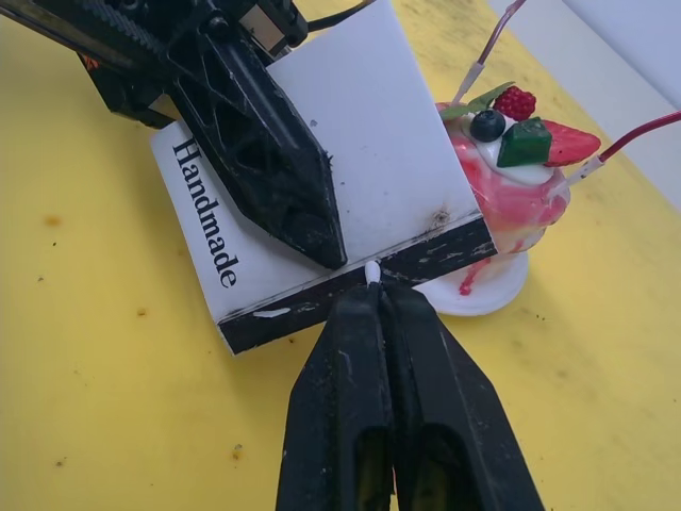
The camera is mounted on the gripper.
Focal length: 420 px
Looking through the camera, the matchbox near (377, 181) is about 11.7 cm away.
Along the camera's viewing axis, point (355, 335) is 7.3 cm out.
Point (154, 366) is more remote from the camera than point (457, 264) by 3.7 cm.
Along the camera's viewing axis, point (213, 22) is 11.2 cm out.
Between point (417, 392) and point (199, 77), the one lying at greater depth is point (199, 77).
From the viewpoint of this photo, point (372, 312) is 8.0 cm away.
